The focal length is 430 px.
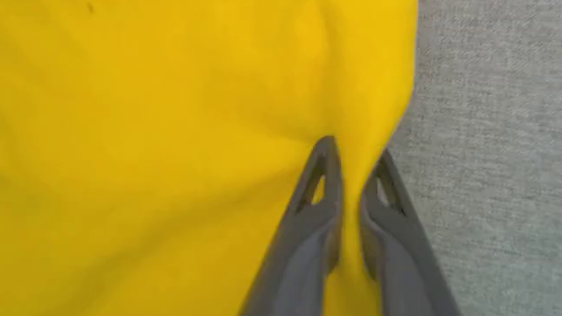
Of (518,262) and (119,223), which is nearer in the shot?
(518,262)

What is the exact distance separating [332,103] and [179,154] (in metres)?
0.048

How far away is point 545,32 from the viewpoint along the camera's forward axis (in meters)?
0.114

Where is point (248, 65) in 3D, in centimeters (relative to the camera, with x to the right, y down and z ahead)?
(-0.9, -2.6, 12.3)

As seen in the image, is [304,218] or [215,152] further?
[215,152]

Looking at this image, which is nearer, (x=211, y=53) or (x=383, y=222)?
(x=383, y=222)

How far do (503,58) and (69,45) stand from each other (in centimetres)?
13.1

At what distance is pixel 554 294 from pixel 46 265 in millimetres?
141

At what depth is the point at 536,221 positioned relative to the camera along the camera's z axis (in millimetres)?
110

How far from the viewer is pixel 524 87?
114mm

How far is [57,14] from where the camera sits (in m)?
0.139

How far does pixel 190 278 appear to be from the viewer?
130 millimetres

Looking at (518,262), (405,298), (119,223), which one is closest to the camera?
(405,298)

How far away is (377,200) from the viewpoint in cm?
8.7

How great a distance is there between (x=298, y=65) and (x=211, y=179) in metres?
0.040

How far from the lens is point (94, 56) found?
137mm

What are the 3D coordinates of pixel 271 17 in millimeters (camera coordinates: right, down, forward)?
(-3, -40, 121)

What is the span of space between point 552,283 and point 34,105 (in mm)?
155

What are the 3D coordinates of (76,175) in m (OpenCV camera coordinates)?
(-0.058, 0.005, 0.133)

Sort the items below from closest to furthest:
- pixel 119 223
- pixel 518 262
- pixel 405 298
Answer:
pixel 405 298 < pixel 518 262 < pixel 119 223

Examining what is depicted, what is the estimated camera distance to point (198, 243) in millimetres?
129

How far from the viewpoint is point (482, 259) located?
11.4 cm

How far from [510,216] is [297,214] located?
0.215ft
